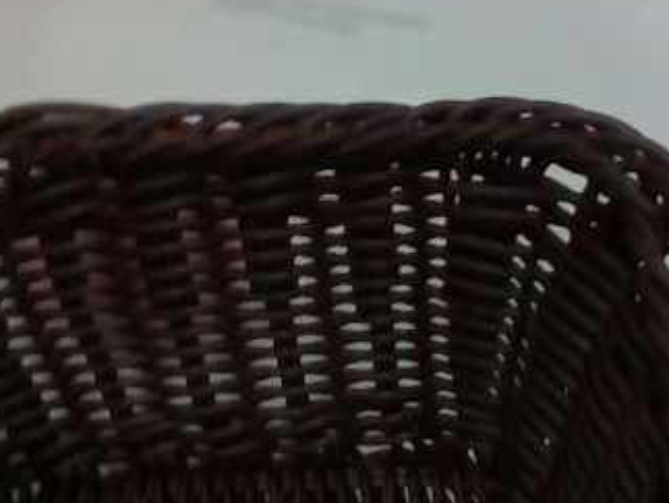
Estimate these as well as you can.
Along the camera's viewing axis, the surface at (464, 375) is 362 millimeters out.
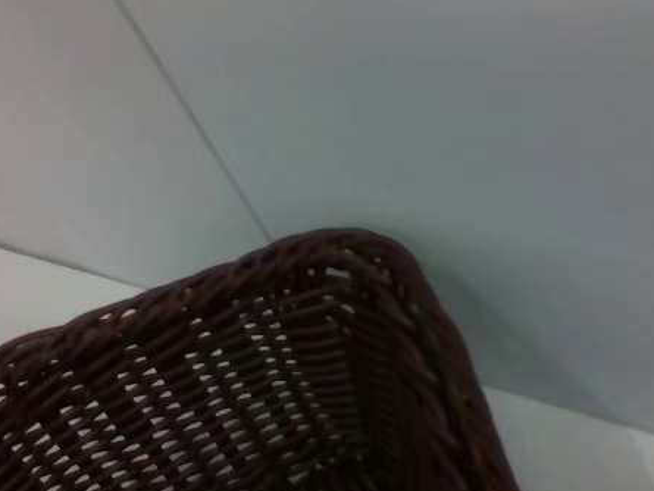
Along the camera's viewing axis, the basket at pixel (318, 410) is 367 millimeters out.
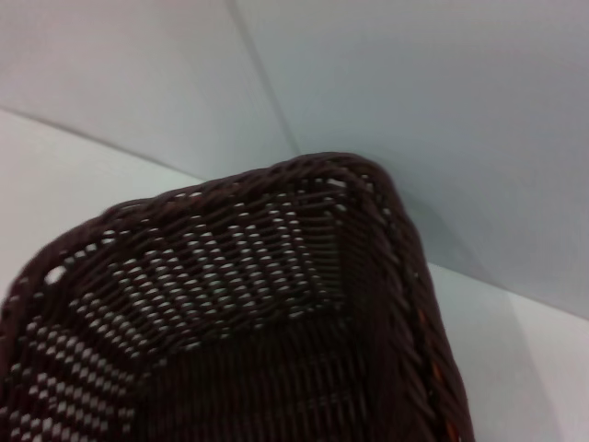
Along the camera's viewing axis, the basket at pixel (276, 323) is 388 millimeters out.
